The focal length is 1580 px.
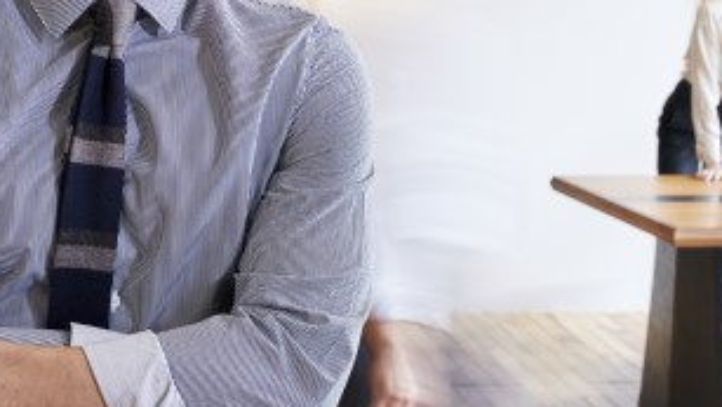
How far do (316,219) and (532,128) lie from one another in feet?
18.5

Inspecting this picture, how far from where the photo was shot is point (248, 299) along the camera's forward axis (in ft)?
5.02

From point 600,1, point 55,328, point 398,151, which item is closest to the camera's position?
point 55,328

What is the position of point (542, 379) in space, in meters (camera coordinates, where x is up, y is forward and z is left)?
(-0.66, 5.98, -0.68)

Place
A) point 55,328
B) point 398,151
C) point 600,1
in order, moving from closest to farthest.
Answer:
1. point 55,328
2. point 398,151
3. point 600,1

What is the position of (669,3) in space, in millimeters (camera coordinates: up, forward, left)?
(905, 7097, -1395)

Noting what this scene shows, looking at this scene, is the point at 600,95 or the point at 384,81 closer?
the point at 384,81

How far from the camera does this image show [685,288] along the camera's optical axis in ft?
16.6

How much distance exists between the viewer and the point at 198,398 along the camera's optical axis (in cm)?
149

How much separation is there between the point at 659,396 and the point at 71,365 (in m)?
4.05

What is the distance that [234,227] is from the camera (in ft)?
5.10

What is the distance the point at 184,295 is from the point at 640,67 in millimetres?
5811

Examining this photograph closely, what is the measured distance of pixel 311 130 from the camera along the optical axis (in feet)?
5.18

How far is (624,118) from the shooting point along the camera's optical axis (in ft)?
23.5

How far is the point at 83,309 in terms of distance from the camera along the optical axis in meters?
1.49

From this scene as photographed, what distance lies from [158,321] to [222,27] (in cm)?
30

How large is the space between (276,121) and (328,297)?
183 millimetres

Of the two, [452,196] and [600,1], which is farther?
[600,1]

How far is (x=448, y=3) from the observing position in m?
3.03

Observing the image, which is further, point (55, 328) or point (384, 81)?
point (384, 81)

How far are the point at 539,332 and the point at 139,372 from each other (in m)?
5.45

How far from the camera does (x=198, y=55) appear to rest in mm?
1566

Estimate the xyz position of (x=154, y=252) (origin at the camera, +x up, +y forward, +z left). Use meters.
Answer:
(-0.05, 1.52, 0.20)
